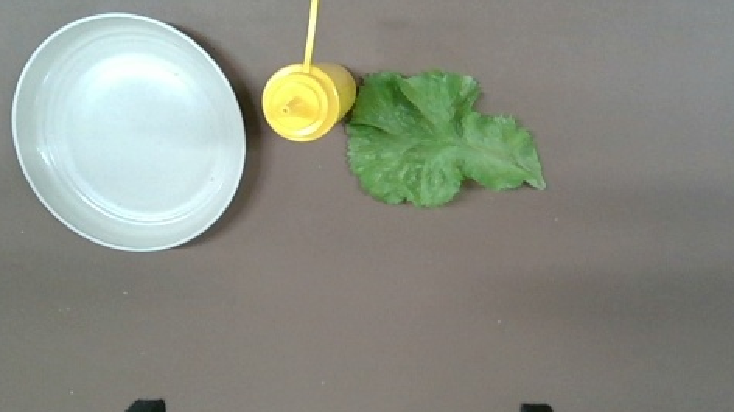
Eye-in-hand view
<question>If this photo were printed on thin paper and viewed through the back against a light, would the lettuce leaf appear to the left or right of the yellow squeeze bottle at <307, 95>?</question>
<answer>left</answer>
<question>To push the yellow squeeze bottle at <307, 95> away from the lettuce leaf, should I put my hand on the left or right side of the yellow squeeze bottle at <307, 95>, as seen from the camera?</question>
<answer>right</answer>
<question>Would cropping away the right half of this picture keep the cream-white plate at <126, 117> in view?</question>
<answer>yes</answer>
